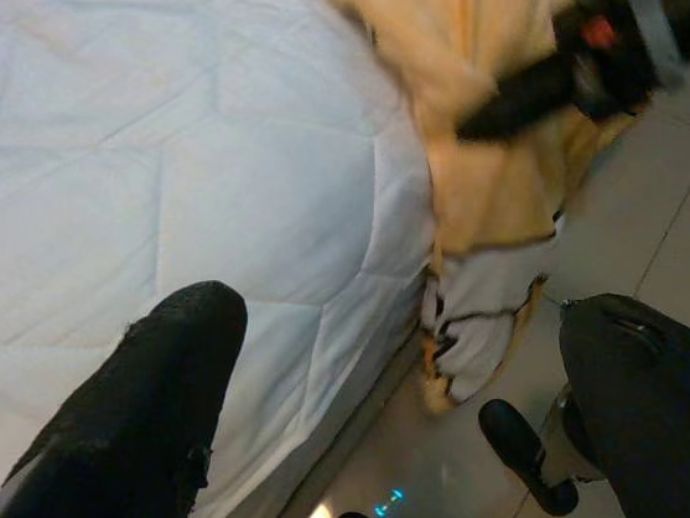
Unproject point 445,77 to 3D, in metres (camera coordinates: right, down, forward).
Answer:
(0.057, -0.102, 0.288)

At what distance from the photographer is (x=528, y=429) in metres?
0.735

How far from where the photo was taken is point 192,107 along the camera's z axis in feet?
0.908

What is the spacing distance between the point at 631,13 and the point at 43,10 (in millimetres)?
321

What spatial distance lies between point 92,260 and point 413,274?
0.185 metres

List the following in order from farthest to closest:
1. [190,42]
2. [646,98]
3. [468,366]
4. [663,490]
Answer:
[468,366], [190,42], [646,98], [663,490]

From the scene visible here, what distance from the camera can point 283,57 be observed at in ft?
0.948

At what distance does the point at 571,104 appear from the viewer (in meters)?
0.282

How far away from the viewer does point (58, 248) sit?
24.3 centimetres

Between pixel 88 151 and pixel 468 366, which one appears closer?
pixel 88 151

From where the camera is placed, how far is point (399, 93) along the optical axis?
303mm

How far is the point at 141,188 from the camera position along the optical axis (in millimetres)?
257

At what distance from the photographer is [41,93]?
28.2cm

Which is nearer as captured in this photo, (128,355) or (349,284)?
(128,355)

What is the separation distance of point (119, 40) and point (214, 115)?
0.266ft

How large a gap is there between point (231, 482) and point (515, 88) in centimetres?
25.8

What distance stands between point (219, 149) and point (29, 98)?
0.364 feet

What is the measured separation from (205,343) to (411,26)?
26.2 centimetres

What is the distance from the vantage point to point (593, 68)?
0.851ft

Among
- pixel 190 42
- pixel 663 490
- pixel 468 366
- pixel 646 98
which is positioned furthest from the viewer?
pixel 468 366

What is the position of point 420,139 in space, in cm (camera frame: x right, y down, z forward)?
(4.6, -7.1, 30.4)

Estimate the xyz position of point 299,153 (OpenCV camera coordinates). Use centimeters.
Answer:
(-2.4, -5.5, 26.8)

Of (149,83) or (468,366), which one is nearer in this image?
(149,83)
